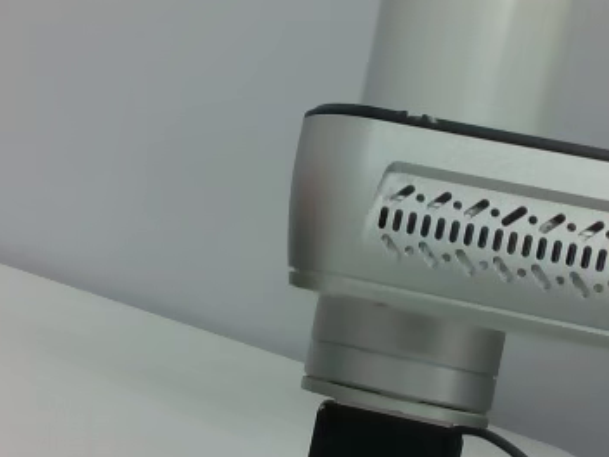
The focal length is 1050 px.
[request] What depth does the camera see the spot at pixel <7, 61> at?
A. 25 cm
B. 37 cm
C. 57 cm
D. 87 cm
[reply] D
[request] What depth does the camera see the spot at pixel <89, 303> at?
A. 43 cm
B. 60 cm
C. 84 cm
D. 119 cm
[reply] C
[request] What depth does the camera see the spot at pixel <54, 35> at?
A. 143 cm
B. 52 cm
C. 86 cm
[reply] C
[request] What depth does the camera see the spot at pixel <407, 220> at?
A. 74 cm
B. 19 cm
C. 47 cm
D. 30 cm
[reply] D
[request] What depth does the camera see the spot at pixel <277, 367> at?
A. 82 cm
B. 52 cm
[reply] A
